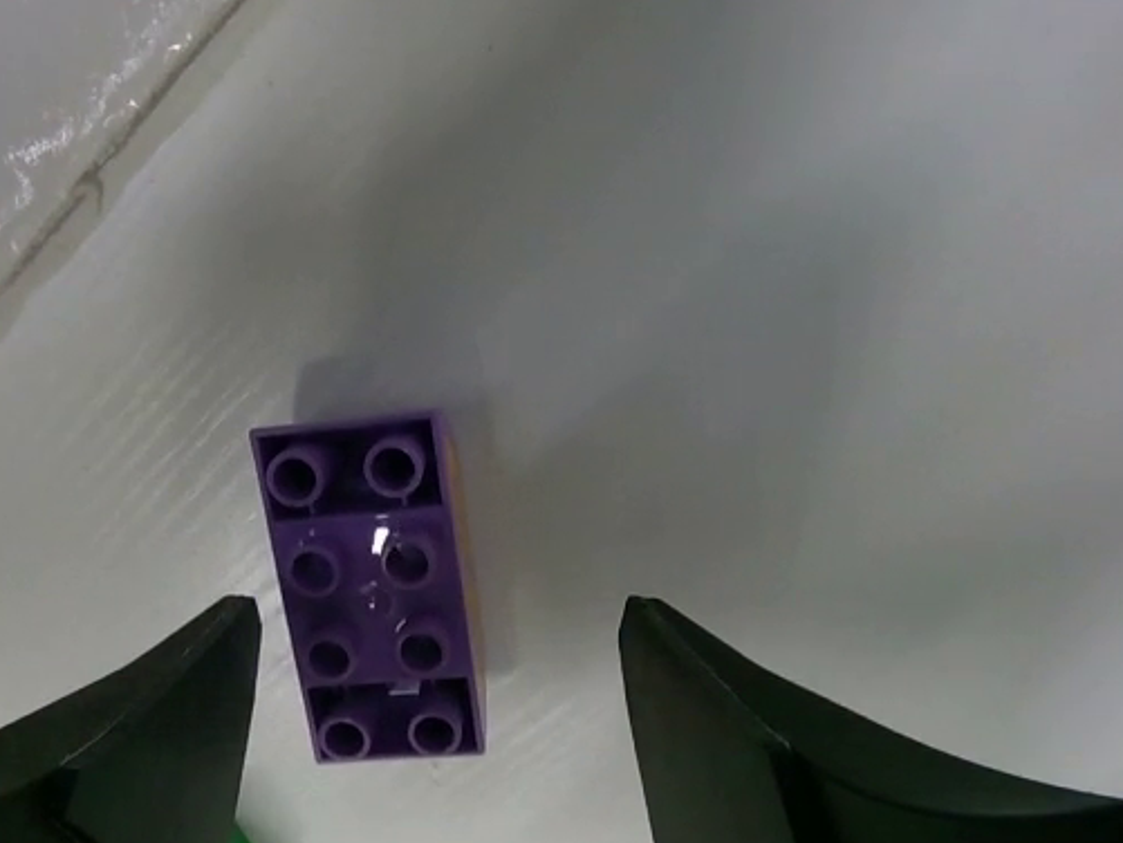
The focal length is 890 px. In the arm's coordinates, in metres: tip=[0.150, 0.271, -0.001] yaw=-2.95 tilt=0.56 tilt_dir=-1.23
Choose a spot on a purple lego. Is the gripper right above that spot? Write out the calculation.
Purple lego: pixel (359, 494)
Where the gripper would land: (436, 621)
Error right in the image ~ -0.012 m
Error up in the image ~ 0.022 m
Image right, in the arm's axes = (cos(yaw), sin(yaw)) = (cos(-2.95), sin(-2.95)) = (-0.982, -0.190)
Image up, in the arm's axes = (-sin(yaw), cos(yaw)) = (0.190, -0.982)
Move = error right * image right + error up * image up = -0.012 * (-0.982, -0.190) + 0.022 * (0.190, -0.982) = (0.016, -0.019) m
Goal = tip + move = (0.150, 0.271) + (0.016, -0.019) = (0.166, 0.252) m
Distance to move = sqrt(0.016**2 + (-0.019)**2) = 0.025 m
Lined up (within 0.02 m)? 0.025 >= 0.02, so no
